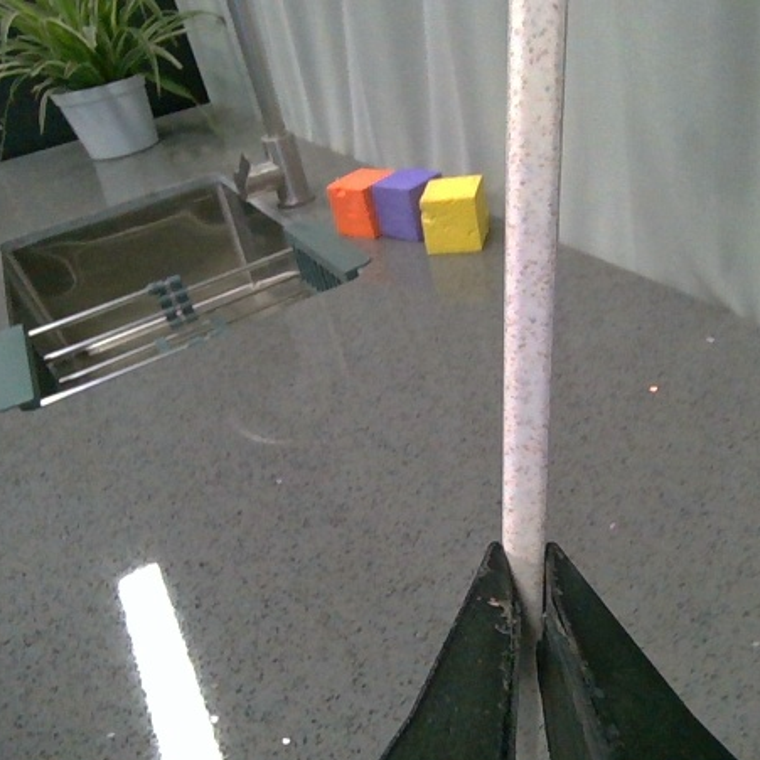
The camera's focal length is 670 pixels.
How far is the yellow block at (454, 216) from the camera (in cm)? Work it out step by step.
True size ≈ 8.1 cm
Opposite edges: (451, 177), (457, 251)
Apparent size = √((457 - 451)² + (251 - 177)²) = 74 px
Distance from the camera = focal length × true size / apparent size = 670 × 8.1 / 74 = 73.3 cm
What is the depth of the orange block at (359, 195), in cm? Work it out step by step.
True size ≈ 8.1 cm
Opposite edges: (359, 169), (359, 236)
Apparent size = 236 - 169 = 67 px
Distance from the camera = focal length × true size / apparent size = 670 × 8.1 / 67 = 81.0 cm
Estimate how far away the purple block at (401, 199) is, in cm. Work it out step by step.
True size ≈ 8.1 cm
Opposite edges: (392, 237), (410, 168)
Apparent size = √((410 - 392)² + (237 - 168)²) = 71 px
Distance from the camera = focal length × true size / apparent size = 670 × 8.1 / 71 = 76.4 cm
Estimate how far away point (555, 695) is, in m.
0.079
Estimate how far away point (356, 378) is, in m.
0.561
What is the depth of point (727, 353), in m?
0.505
